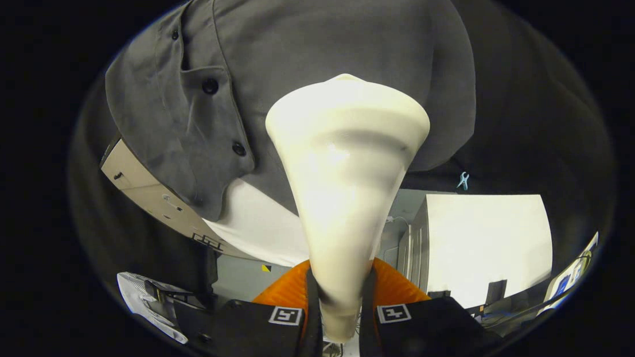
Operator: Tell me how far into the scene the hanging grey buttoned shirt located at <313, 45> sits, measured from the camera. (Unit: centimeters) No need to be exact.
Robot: 9 centimeters
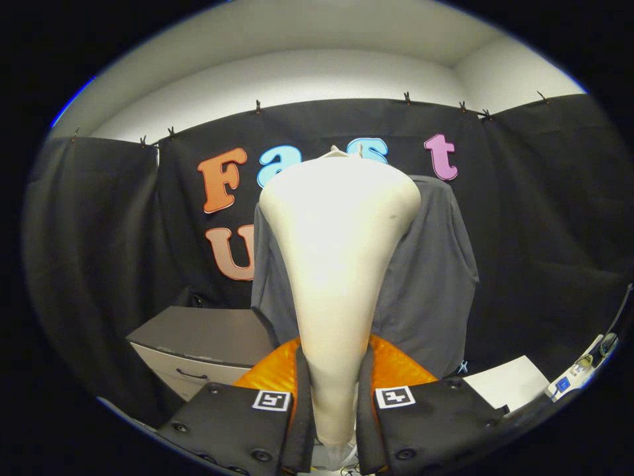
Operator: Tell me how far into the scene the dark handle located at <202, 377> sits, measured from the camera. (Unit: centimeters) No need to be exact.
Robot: 41 centimeters
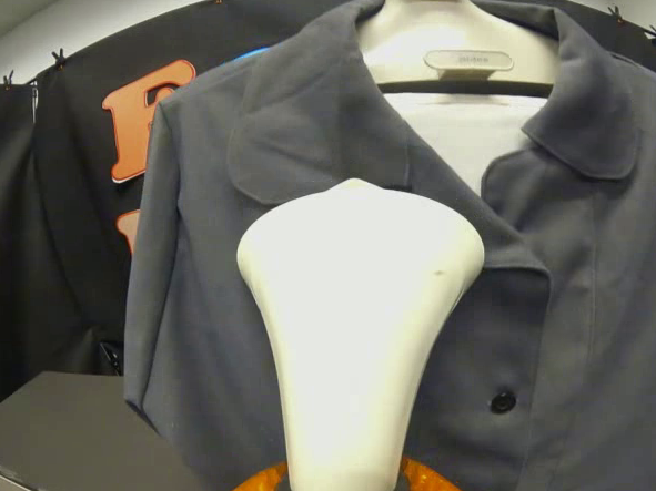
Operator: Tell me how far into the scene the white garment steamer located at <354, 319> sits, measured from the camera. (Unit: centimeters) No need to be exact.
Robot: 10 centimeters
